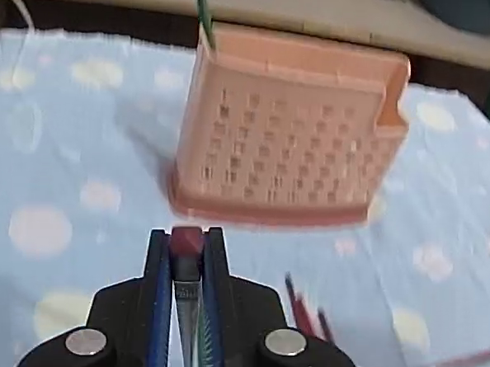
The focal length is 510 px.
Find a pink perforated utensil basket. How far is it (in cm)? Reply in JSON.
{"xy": [292, 132], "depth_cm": 37.4}
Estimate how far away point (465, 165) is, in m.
0.552
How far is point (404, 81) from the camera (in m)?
0.417
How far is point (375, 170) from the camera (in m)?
0.415
